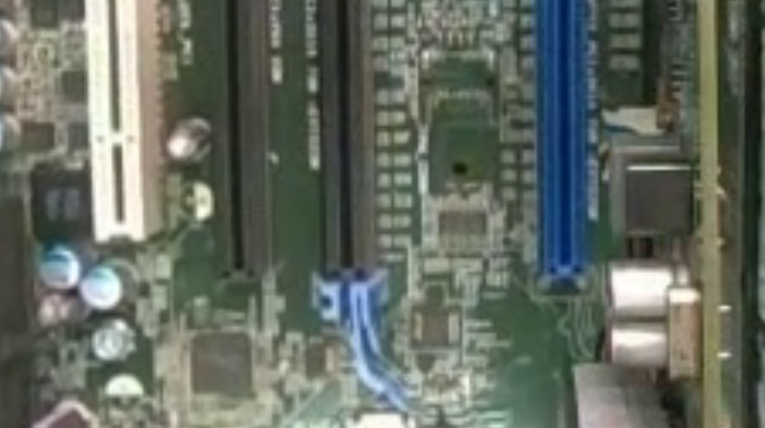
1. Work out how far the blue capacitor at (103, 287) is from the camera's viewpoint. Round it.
~25 cm.
